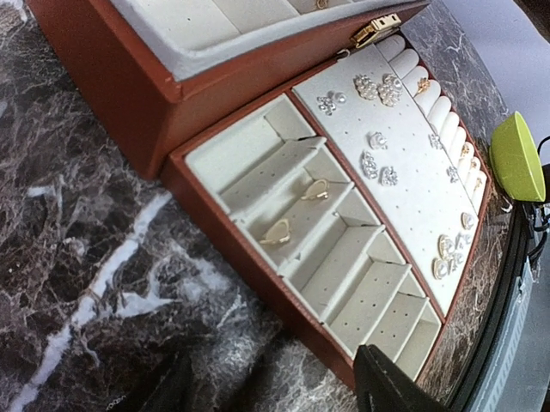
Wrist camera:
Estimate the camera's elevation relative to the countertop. The camera is at 10.9 cm.
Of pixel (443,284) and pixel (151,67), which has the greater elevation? Pixel (151,67) is higher.
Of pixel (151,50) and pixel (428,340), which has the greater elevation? It's pixel (151,50).
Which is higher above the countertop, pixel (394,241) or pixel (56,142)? Pixel (394,241) is higher.
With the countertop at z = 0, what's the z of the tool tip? I'd estimate 1.9 cm.
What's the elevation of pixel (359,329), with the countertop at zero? It's 1.8 cm up.
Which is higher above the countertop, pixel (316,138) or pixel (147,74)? Pixel (147,74) is higher.
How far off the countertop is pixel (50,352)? Its height is 0.0 cm.
